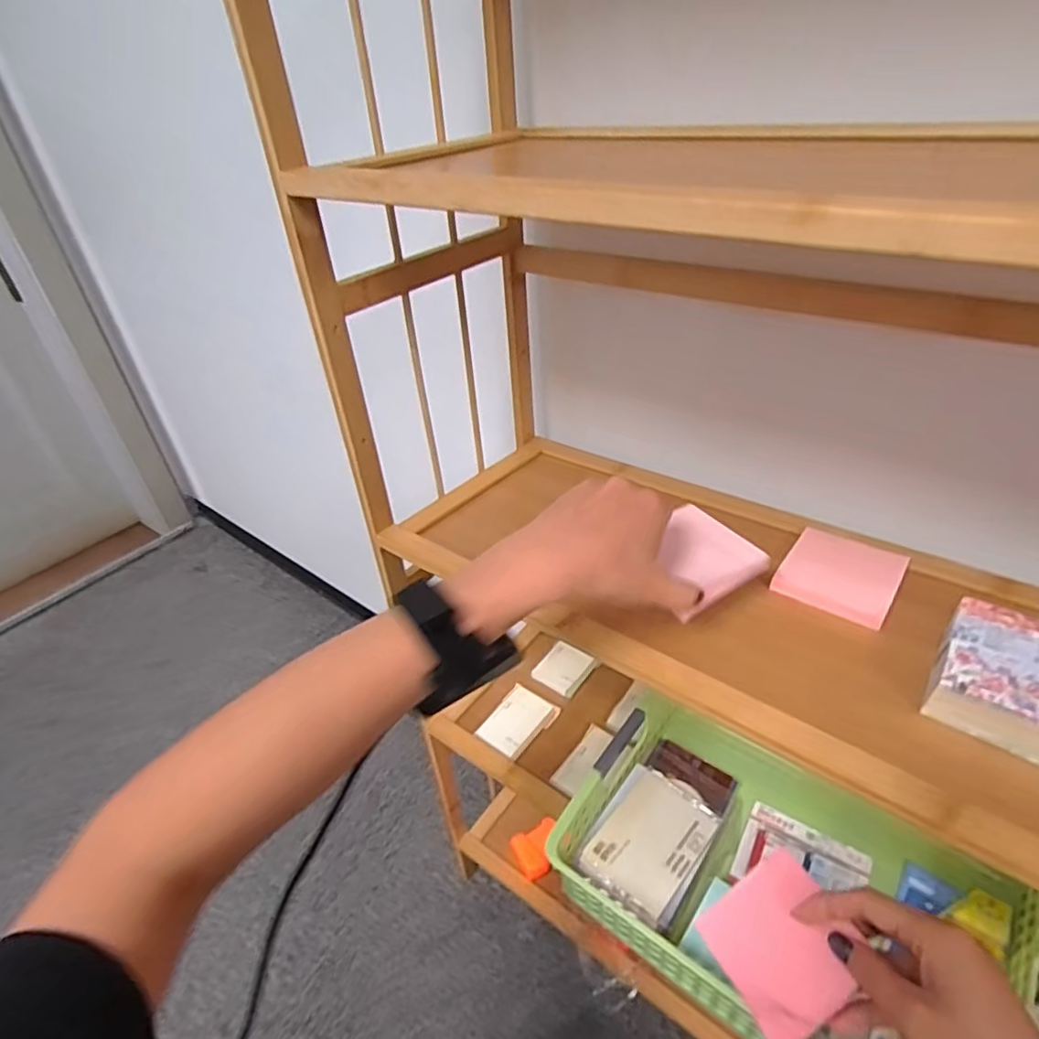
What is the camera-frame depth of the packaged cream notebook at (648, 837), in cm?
55.3
